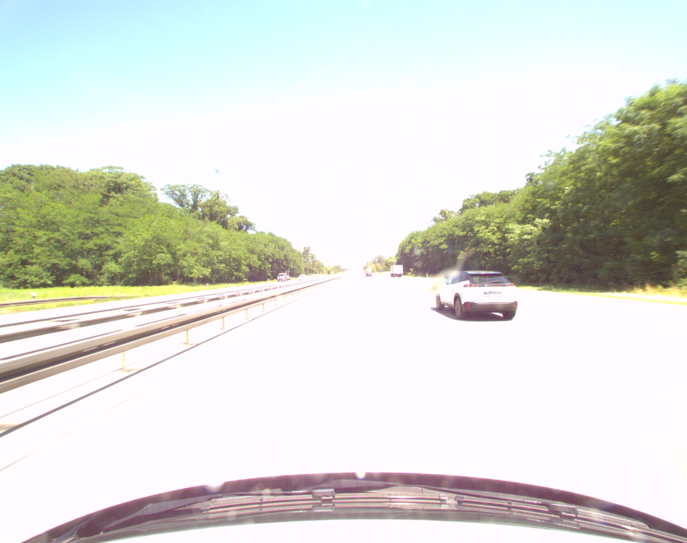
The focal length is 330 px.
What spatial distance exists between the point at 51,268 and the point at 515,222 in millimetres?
82228

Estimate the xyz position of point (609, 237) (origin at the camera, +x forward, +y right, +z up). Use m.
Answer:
(24.96, 20.37, 2.56)

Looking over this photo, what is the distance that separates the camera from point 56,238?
59.0 meters

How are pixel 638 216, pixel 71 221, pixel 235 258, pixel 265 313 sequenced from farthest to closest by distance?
pixel 235 258 > pixel 71 221 > pixel 638 216 > pixel 265 313

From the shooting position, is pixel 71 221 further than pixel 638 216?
Yes

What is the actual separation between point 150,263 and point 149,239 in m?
4.10

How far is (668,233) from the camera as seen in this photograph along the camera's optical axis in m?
19.0

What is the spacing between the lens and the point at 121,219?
66597 mm

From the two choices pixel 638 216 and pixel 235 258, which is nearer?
pixel 638 216

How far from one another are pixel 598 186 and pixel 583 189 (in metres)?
2.52

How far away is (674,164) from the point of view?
61.0 feet

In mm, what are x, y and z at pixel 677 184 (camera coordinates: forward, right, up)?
(19346, 19941, 5143)

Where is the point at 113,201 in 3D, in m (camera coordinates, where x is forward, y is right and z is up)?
(73.21, -49.28, 14.85)

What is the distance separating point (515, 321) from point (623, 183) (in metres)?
21.8

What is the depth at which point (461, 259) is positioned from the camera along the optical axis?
5885cm

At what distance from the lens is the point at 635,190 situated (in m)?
20.4

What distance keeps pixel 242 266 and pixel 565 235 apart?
65.6m

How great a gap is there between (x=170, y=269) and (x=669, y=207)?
228 feet

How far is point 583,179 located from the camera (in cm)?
2789

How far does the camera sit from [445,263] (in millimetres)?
73186

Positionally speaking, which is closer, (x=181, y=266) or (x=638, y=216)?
(x=638, y=216)

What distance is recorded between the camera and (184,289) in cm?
5341

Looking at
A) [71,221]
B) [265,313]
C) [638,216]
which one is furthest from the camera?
[71,221]
